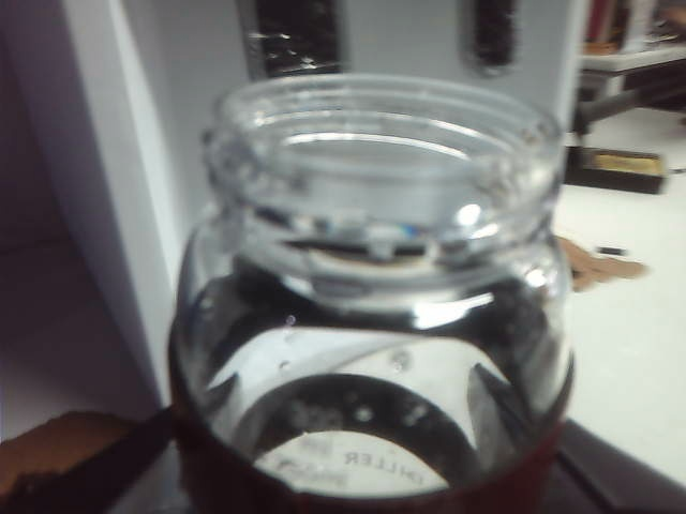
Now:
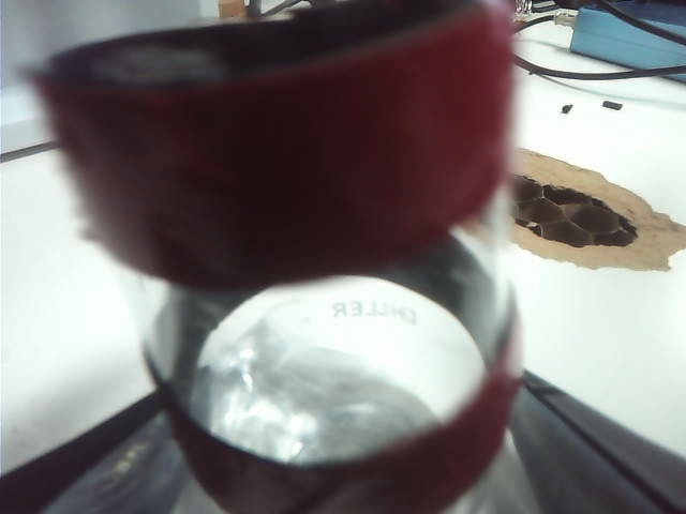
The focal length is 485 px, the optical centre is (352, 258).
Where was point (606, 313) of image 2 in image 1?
out of view
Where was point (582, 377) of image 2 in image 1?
out of view
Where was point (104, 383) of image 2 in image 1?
out of view
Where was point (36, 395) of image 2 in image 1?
out of view
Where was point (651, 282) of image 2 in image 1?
out of view
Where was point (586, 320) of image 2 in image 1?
out of view
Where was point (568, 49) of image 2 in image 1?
out of view
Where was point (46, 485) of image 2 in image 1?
on the gripper
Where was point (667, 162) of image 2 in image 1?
out of view
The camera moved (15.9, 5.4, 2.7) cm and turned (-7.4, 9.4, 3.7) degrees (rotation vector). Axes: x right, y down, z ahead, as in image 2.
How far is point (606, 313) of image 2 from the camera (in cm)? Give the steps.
In image 1: out of view, so can't triangulate
Depth ≈ 16.9 cm
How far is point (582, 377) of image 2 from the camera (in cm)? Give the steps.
In image 1: out of view, so can't triangulate
Depth ≈ 15.0 cm
